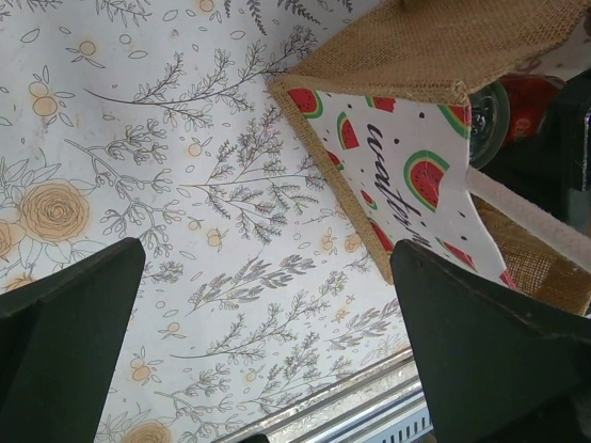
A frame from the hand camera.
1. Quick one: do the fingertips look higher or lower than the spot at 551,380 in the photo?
In the photo, the fingertips appear higher than the spot at 551,380.
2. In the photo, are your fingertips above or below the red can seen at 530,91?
The fingertips appear below the red can seen at 530,91 in the photo.
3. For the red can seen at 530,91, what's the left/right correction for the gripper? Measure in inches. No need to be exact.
Maybe 6 in to the right.
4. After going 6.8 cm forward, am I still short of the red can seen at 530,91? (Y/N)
Y
